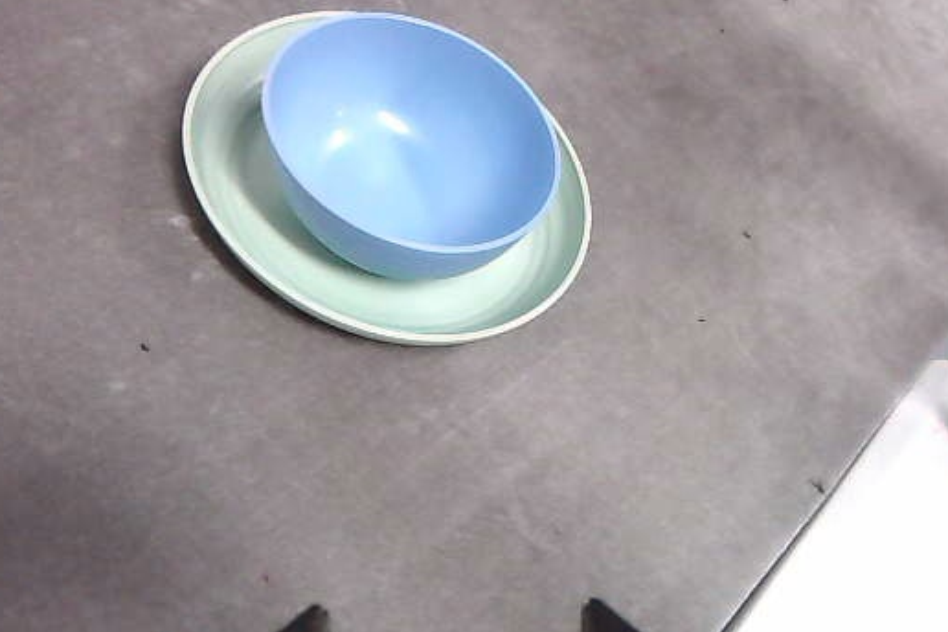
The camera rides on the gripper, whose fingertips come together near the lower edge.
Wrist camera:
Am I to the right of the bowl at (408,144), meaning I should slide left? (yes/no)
Yes
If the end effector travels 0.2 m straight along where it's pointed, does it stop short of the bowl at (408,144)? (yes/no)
Yes
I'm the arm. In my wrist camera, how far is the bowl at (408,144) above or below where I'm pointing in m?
Up: 0.057 m
